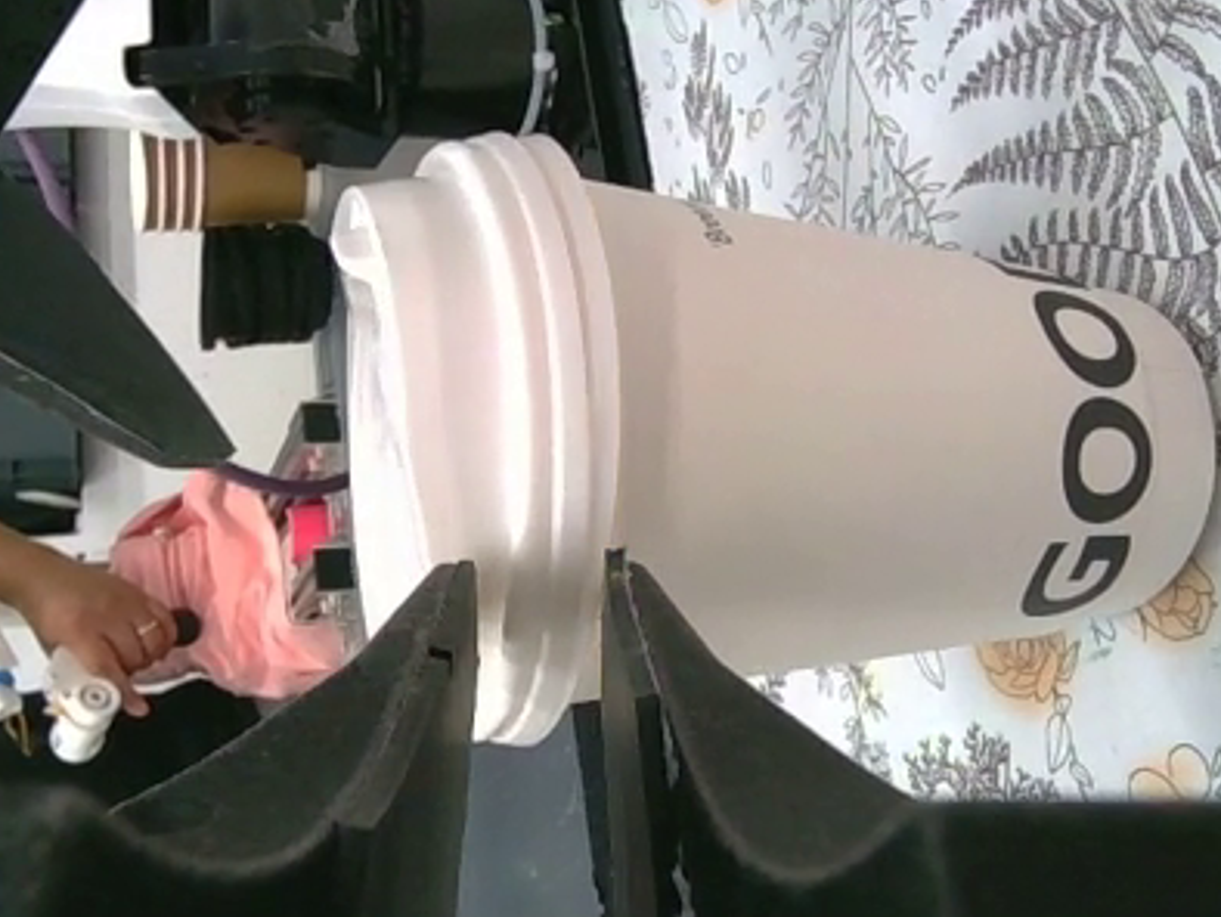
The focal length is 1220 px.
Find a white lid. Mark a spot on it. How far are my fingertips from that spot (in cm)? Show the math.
Where the fingertips would meet: pixel (538, 588), depth ≈ 14.9 cm
White lid: pixel (475, 277), depth ≈ 15.7 cm
Ahead = object depth - fingertip depth = 15.7 - 14.9 = 0.8 cm
Right of the fingertips ≈ -0.8 cm
Down from the fingertips ≈ -3.9 cm
Distance = √(ahead² + right² + down²) = √(0.8² + (-0.8)² + (-3.9)²) = 4.1 cm
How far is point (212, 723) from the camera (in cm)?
112.2
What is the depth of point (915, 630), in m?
0.190
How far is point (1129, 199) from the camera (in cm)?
22.0
